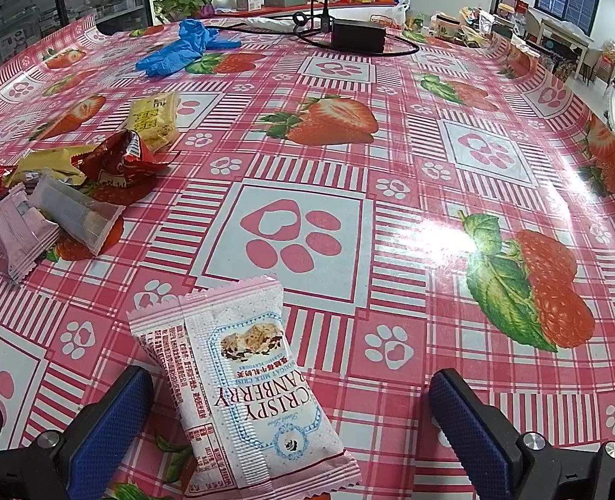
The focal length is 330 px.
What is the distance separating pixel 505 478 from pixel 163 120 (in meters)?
0.250

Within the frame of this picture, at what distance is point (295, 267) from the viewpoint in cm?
14.0

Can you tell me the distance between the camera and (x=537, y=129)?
9.70 inches

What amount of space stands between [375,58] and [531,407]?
0.378 metres

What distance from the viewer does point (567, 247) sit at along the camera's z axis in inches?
6.18

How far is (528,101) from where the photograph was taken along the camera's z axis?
283mm

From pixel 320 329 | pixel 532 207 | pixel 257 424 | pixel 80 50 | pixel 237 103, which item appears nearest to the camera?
pixel 257 424

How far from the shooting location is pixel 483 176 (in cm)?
19.4

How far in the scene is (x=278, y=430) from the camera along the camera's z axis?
0.269ft

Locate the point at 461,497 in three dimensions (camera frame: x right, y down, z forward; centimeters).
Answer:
(5.5, 8.3, 8.1)

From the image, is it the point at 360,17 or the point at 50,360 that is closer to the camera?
the point at 50,360

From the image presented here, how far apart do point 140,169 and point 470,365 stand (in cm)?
18.4

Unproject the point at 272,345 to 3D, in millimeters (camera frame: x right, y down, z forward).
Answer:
(-11, 29, 98)

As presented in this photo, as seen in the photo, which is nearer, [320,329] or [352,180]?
[320,329]

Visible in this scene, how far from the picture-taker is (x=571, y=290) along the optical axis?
0.137 metres

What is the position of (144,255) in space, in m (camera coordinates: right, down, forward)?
(-0.075, 0.002, 0.141)

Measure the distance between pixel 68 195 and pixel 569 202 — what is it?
32.4cm

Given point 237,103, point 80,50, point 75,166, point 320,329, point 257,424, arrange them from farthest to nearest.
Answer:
point 80,50
point 237,103
point 75,166
point 320,329
point 257,424

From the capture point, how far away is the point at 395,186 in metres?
0.179

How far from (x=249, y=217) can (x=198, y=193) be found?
0.118 ft

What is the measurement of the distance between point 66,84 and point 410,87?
445 millimetres

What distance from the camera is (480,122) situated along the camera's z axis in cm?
24.8

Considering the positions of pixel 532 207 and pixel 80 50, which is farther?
pixel 80 50
